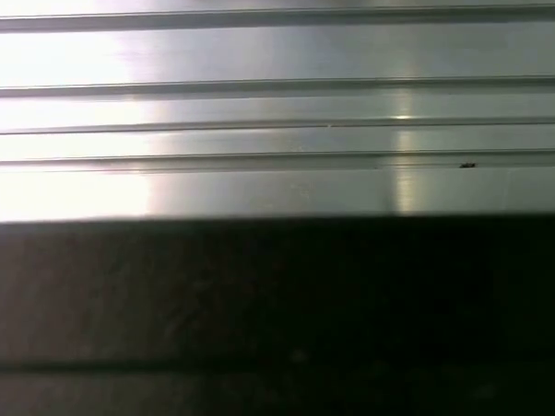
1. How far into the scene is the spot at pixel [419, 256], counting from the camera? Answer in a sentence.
Its depth is about 13.4 centimeters.
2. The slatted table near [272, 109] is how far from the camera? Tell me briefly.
20.2 centimeters, roughly.
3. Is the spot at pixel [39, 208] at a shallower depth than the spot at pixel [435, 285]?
no
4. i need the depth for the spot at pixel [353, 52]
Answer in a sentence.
The depth is 20.0 centimeters.
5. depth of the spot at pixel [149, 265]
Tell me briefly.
Maybe 13.4 centimeters.
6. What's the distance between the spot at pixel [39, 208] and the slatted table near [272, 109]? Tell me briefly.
About 14.1 centimeters apart.
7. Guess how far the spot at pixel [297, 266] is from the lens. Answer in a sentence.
The spot at pixel [297, 266] sits about 13.0 centimeters away.
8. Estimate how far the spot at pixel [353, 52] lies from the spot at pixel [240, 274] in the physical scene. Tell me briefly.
Straight line: 13.9 centimeters.
